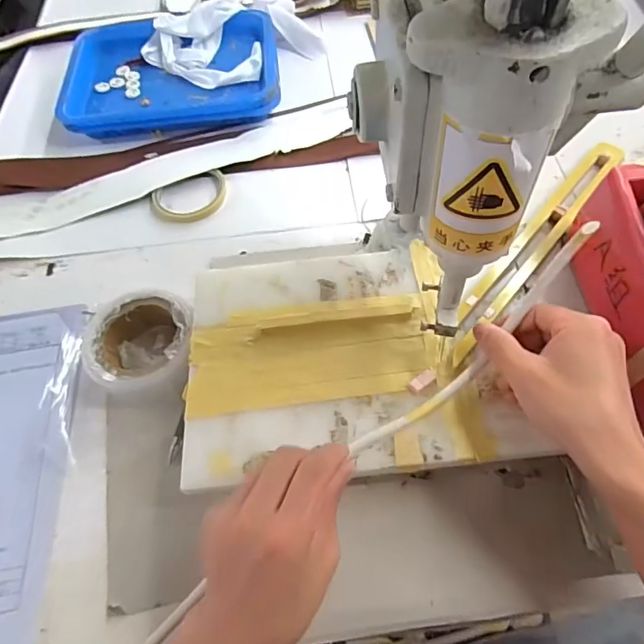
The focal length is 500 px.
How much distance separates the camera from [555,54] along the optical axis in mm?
180

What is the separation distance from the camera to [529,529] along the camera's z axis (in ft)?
1.337

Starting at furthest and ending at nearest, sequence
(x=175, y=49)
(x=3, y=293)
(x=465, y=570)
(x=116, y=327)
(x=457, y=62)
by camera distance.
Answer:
(x=175, y=49) > (x=3, y=293) > (x=116, y=327) > (x=465, y=570) > (x=457, y=62)

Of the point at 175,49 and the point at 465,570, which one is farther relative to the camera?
the point at 175,49

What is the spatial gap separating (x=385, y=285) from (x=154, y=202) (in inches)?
12.17

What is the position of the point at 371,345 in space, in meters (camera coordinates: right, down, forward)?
(0.042, 0.019, 0.423)

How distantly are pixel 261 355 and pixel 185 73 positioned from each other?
459 mm

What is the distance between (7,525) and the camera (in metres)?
0.435

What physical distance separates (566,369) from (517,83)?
0.203m

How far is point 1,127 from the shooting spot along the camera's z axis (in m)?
0.654

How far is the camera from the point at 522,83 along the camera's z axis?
18.9cm

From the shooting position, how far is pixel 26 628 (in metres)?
0.397

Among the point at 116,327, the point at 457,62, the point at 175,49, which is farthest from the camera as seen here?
the point at 175,49

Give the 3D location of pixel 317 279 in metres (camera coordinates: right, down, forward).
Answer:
(-0.004, -0.040, 0.461)

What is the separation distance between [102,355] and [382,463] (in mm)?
264

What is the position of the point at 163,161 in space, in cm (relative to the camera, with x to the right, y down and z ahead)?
(-19.4, -19.9, 61.4)

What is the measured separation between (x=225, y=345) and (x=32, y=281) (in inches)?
10.51

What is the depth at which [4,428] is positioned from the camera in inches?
18.79

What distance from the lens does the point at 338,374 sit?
1.365 ft

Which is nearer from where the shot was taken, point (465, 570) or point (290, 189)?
point (465, 570)

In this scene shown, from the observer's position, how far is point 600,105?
0.864 feet

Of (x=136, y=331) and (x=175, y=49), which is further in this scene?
(x=175, y=49)

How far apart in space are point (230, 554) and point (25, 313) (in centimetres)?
37.9
